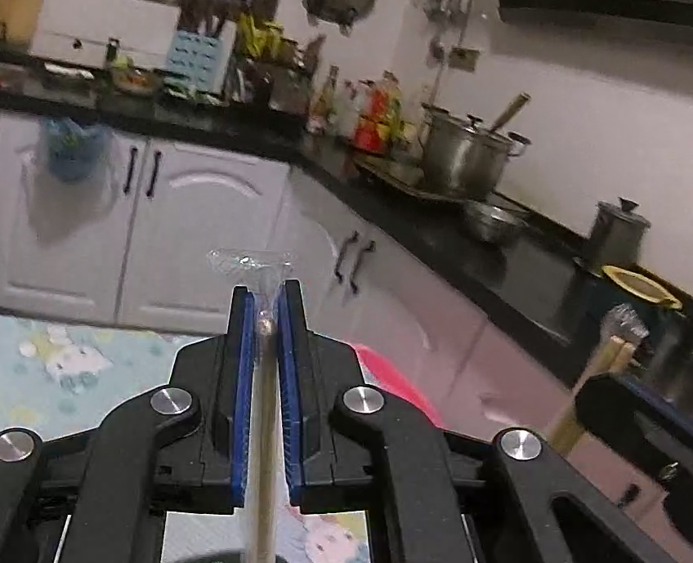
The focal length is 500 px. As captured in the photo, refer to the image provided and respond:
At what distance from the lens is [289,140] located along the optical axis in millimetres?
1468

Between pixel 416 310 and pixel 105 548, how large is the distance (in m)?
0.878

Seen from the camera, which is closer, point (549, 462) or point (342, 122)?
point (549, 462)

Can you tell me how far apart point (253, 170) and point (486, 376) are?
34.90 inches

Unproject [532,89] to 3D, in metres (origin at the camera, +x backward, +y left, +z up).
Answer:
(-1.362, -0.577, 0.541)

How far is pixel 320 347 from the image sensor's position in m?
0.102

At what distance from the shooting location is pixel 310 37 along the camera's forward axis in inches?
69.29

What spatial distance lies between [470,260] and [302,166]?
66.1 centimetres

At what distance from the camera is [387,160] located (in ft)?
4.549

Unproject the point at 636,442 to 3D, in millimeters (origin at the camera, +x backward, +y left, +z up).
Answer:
(-119, -81, -48)

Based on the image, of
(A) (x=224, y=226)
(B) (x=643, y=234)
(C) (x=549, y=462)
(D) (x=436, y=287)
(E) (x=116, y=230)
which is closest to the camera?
(C) (x=549, y=462)

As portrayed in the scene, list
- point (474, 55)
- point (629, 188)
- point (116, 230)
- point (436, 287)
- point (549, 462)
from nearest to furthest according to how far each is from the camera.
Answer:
1. point (549, 462)
2. point (436, 287)
3. point (629, 188)
4. point (116, 230)
5. point (474, 55)

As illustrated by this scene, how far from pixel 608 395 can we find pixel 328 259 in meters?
1.081

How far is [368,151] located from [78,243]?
3.037 ft

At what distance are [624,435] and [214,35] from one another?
1.829 metres

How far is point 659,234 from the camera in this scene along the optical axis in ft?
3.340

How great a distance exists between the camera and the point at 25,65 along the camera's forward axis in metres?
1.295

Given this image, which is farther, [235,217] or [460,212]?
[235,217]

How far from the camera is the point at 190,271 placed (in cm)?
141.2

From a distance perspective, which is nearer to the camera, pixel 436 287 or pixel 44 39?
pixel 436 287

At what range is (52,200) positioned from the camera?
1138 millimetres

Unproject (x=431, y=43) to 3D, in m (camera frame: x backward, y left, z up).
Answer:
(-1.729, -0.345, 0.870)

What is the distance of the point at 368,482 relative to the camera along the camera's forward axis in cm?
7.4
